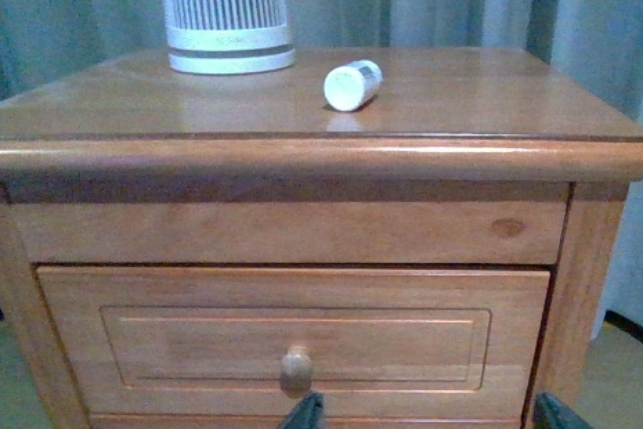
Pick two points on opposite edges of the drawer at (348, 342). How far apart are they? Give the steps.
Real size ≈ 37.1 cm
Endpoints: (62, 338), (534, 345)
Apparent size = √((534 - 62)² + (345 - 338)²) = 472 px
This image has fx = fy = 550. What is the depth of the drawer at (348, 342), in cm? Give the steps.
Distance = focal length · real size / apparent size = 550 · 37.1 / 472 = 43.2 cm
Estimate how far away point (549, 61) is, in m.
0.718
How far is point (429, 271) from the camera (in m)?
0.392
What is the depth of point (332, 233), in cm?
37.5
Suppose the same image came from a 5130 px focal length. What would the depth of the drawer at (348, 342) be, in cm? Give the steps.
Distance = focal length · real size / apparent size = 5130 · 37.1 / 472 = 403.2 cm
